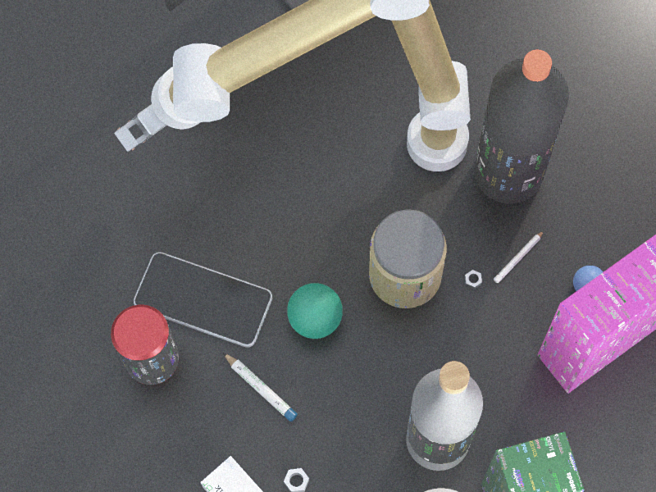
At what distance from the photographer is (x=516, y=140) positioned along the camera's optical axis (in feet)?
5.745

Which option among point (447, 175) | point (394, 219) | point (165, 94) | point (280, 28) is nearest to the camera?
point (280, 28)

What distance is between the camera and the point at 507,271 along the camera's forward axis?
6.229 feet

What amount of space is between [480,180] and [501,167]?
9.1cm

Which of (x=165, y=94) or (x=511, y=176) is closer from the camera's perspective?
(x=165, y=94)

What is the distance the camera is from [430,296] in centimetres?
187.6

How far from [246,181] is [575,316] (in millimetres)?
494

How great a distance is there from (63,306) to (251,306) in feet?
0.760

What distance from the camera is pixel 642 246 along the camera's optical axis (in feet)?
5.535

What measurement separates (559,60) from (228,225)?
481 mm

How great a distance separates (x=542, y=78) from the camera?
5.451 ft

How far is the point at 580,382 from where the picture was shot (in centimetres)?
183.8

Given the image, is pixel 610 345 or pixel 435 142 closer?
pixel 610 345

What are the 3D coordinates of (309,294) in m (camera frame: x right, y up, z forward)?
(-0.022, -0.058, 1.832)

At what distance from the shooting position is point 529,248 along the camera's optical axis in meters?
1.908

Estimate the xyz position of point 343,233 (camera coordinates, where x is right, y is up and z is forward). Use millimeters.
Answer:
(19, 16, 1925)

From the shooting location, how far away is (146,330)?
1.760 metres
